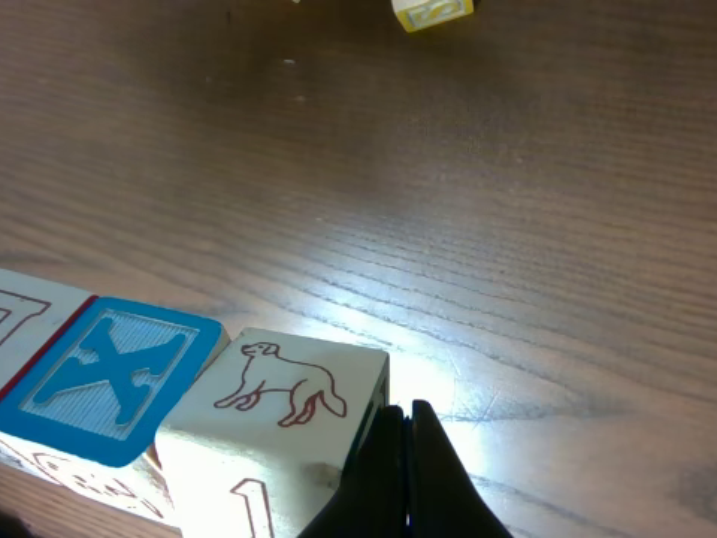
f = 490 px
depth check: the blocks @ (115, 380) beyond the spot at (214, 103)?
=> No.
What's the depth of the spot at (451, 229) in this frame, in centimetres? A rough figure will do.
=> In camera coordinates, the spot at (451, 229) has a depth of 22 cm.
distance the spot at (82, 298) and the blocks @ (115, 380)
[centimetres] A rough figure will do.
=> As the crow flies, the spot at (82, 298) to the blocks @ (115, 380) is 3 cm.
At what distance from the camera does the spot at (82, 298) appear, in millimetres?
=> The distance from the camera to the spot at (82, 298) is 115 mm.
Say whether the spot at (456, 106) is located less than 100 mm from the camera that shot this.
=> No.
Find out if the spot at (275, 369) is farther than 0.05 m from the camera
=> Yes.
